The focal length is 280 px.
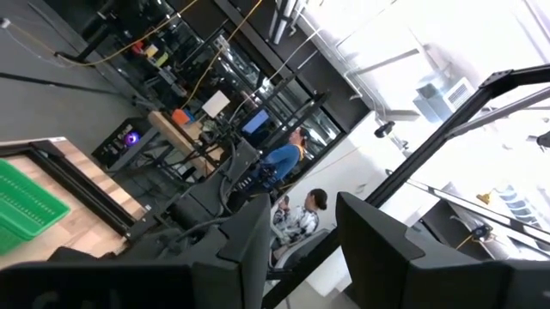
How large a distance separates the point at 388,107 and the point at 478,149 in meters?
1.549

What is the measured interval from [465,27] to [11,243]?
296.9 centimetres

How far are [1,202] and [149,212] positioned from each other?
14.56 inches

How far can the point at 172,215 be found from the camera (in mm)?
401

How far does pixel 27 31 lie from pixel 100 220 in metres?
3.855

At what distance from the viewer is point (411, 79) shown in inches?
134.96

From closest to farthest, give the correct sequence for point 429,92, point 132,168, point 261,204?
point 261,204 → point 132,168 → point 429,92

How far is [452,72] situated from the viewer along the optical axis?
109.81 inches

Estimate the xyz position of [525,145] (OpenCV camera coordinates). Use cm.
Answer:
(227.9, -10.9, 253.2)

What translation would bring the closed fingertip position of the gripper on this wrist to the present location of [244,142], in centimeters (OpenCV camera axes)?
(-8.0, -4.9, 47.9)

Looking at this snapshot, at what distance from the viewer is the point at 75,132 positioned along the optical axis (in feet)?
8.261

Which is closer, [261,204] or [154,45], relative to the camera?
[261,204]

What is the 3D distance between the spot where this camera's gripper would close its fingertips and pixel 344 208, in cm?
2.0

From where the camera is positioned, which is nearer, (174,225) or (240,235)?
(240,235)

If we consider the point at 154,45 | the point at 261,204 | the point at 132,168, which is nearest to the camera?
the point at 261,204

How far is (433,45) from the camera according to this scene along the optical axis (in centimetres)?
276.0

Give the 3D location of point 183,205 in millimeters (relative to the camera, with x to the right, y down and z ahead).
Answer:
(-138, 71, 407)

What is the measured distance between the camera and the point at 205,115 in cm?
279.2

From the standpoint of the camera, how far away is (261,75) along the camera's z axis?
4059mm

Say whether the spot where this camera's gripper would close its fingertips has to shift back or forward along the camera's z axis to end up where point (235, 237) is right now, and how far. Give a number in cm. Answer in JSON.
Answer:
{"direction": "back", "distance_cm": 4.1}

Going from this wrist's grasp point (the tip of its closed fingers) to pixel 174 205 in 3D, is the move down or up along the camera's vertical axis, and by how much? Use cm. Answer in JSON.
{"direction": "down", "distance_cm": 5.1}

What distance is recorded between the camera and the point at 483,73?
245.6cm

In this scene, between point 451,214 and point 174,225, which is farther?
point 451,214

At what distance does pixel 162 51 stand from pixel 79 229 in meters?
3.729

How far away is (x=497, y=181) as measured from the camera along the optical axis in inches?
114.83

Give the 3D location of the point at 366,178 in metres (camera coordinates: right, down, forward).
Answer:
(1.431, 0.335, 4.488)

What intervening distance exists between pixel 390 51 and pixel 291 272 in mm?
3320
